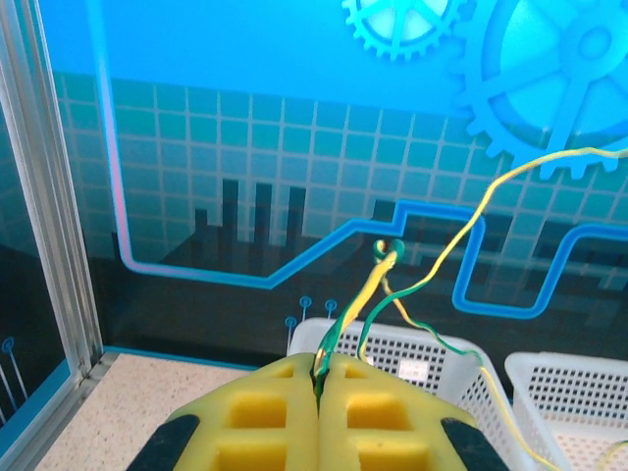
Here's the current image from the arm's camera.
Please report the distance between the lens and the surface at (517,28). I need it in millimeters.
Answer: Roughly 391 mm.
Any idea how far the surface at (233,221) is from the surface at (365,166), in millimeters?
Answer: Straight line: 186 mm.
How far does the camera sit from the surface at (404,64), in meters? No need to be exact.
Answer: That's 0.41 m.
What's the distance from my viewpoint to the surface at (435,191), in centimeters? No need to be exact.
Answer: It's roughly 47 cm from the lens.
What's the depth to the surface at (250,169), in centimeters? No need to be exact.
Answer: That's 47 cm.
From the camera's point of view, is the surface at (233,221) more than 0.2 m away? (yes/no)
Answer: Yes
